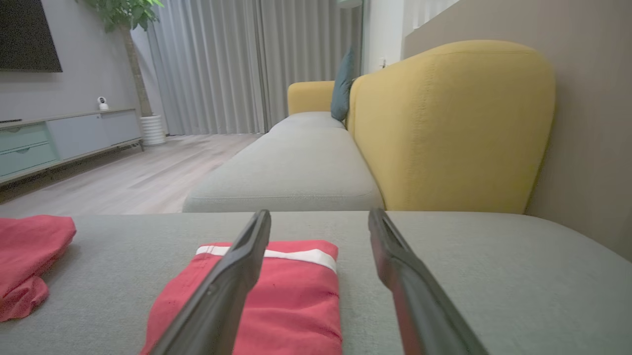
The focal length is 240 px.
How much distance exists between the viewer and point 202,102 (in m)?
3.613

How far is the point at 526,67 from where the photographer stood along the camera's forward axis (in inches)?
17.77

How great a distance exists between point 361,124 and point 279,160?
567 mm

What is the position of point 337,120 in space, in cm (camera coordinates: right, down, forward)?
(16.8, -62.2, 195.6)

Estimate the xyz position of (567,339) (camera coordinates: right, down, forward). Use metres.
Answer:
(0.225, 0.128, 0.205)

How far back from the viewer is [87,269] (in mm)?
313

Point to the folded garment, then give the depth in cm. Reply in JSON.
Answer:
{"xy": [296, 296], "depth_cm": 21.2}

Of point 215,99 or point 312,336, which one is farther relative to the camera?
point 215,99

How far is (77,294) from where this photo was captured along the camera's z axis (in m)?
0.273

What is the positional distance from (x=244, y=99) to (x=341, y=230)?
368.1 centimetres

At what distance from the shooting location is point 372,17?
2.591 metres

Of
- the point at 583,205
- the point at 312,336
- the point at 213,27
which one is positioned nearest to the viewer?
the point at 312,336

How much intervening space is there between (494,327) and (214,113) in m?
4.093

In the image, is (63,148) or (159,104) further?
(159,104)

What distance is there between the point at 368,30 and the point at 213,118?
246.6 centimetres

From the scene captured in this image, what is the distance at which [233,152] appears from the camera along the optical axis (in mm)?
2598

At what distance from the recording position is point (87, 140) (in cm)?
210.9

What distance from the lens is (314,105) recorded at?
2.749 metres
